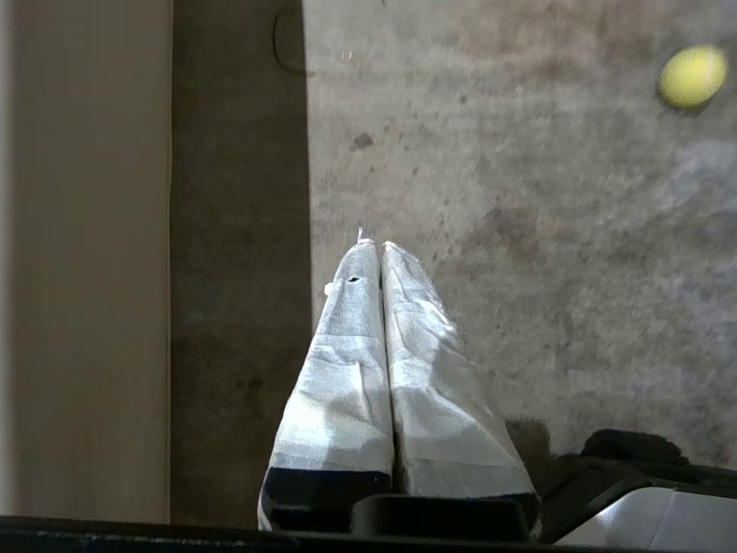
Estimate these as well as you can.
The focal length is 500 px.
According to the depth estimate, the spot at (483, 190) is 639 mm from the camera.
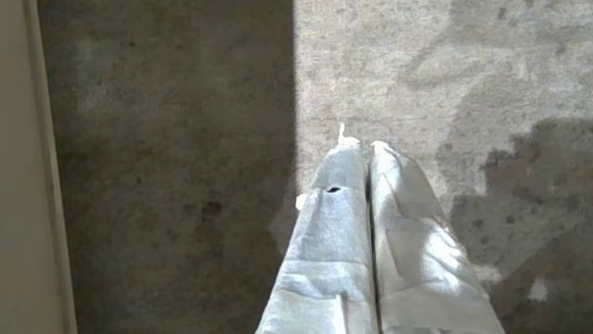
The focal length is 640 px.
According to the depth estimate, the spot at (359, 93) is 492 mm from the camera.
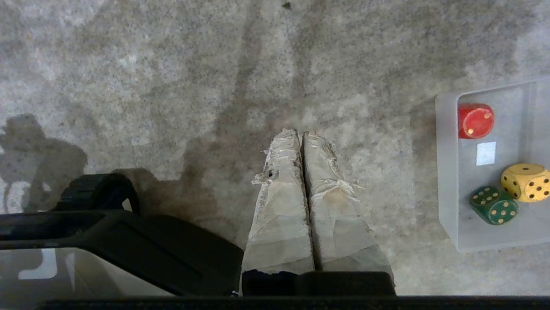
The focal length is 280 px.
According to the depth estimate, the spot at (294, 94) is 467 mm from the camera.
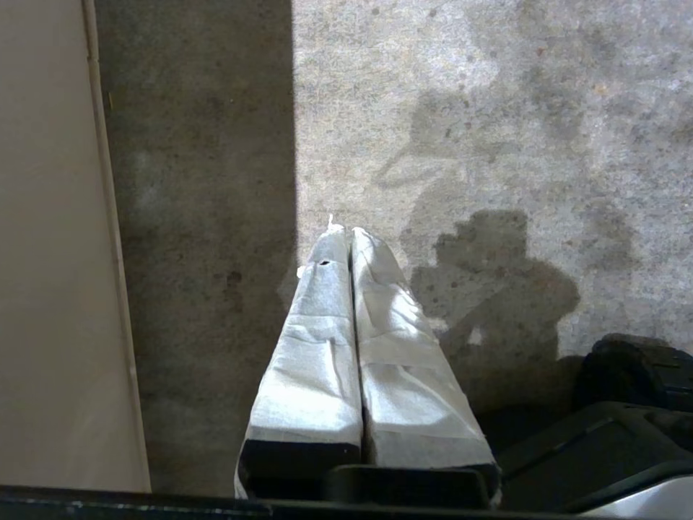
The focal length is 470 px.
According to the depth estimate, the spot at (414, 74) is 467 mm from the camera.
